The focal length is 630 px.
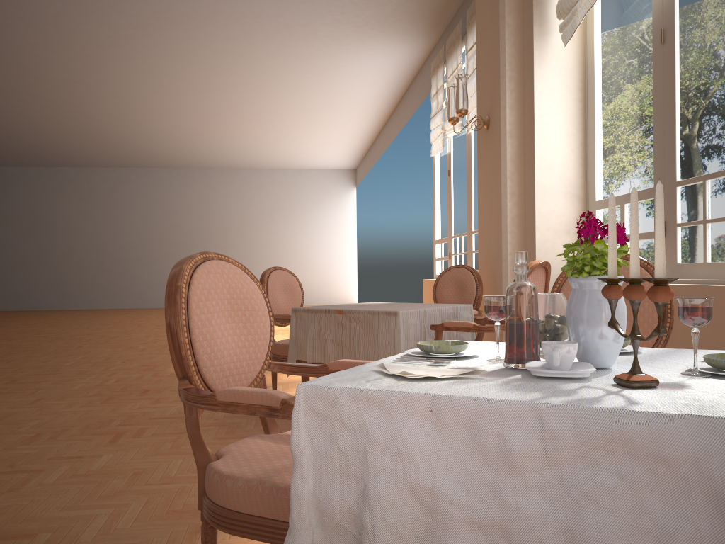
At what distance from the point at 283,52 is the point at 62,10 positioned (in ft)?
9.20

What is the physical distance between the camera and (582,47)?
4102 mm

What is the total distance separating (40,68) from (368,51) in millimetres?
4912

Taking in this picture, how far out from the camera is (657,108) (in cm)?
331

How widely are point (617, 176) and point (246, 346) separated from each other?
286cm

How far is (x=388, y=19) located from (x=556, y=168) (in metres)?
4.49

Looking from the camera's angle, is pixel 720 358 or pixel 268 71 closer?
pixel 720 358

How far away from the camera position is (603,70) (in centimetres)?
389

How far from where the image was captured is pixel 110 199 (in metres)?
17.8

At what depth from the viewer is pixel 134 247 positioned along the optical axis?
17857 mm

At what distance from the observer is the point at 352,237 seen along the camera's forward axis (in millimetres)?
18597

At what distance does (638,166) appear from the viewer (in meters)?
3.51

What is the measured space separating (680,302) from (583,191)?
3204mm

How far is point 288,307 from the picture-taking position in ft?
14.1

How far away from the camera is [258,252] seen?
18.3 meters

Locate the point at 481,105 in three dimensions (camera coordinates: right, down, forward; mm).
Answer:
(884, -1300, 4681)

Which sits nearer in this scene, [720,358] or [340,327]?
[720,358]

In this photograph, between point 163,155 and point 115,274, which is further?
point 115,274

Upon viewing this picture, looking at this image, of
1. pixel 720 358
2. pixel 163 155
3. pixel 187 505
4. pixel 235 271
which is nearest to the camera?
pixel 720 358

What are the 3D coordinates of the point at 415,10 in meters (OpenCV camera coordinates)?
(0.63, -3.20, 7.45)

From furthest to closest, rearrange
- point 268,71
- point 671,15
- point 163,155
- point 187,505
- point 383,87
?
point 163,155 → point 383,87 → point 268,71 → point 671,15 → point 187,505

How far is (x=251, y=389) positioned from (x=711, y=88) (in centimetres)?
267

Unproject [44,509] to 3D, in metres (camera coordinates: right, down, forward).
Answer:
(-1.19, 0.86, 2.35)
